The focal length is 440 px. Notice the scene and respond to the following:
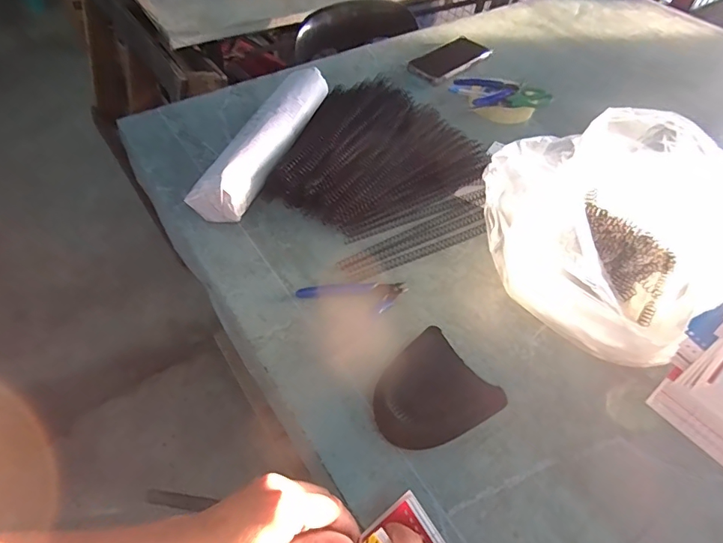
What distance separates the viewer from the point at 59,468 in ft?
4.008

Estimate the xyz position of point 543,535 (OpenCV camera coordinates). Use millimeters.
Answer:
(148, 215, 372)

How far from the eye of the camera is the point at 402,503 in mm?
339

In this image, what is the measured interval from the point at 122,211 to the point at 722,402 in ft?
5.771

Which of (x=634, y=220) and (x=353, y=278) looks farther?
(x=634, y=220)

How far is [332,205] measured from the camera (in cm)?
57.8

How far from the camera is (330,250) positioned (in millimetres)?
546

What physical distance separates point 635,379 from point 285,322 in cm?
36.7

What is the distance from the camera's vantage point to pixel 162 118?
70.5 cm

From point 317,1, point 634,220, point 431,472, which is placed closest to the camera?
point 431,472

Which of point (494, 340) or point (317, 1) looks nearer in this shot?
point (494, 340)

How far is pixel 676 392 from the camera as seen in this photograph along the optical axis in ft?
1.441

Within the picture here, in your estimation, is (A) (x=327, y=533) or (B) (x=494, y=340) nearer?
(A) (x=327, y=533)

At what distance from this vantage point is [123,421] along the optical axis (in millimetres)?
1335

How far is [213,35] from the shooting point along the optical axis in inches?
47.18

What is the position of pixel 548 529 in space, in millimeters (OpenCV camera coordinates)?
(153, 212, 376)

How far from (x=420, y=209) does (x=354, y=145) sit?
0.129m

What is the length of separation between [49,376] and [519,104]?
5.002ft

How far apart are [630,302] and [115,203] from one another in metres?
1.678

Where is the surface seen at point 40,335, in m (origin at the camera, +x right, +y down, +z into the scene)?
(-1.061, 0.211, 1.405)

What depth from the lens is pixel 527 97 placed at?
771mm

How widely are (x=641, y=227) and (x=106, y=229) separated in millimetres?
1704

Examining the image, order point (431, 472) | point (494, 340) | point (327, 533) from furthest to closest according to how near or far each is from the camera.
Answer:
point (494, 340)
point (431, 472)
point (327, 533)
